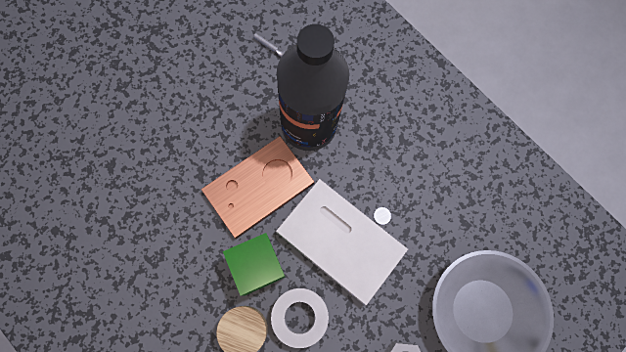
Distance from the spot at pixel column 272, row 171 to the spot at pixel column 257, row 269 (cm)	11.9
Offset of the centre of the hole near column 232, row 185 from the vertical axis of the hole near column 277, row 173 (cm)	5.3
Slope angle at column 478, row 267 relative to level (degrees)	42
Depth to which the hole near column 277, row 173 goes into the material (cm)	0.5
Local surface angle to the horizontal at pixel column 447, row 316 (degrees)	40
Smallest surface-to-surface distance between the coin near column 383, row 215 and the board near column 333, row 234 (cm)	0.5
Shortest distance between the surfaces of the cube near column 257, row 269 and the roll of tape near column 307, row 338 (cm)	1.5
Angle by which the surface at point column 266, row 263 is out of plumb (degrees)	90
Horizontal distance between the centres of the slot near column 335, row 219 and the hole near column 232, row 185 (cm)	12.2
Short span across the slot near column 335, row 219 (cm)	0.9
